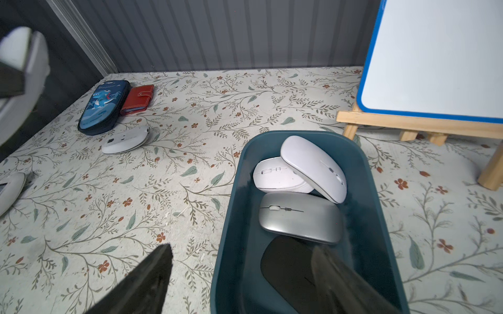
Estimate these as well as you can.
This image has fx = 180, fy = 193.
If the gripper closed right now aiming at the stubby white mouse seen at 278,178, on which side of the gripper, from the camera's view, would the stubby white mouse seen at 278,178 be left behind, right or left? right
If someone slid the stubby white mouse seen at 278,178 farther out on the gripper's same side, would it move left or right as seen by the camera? right
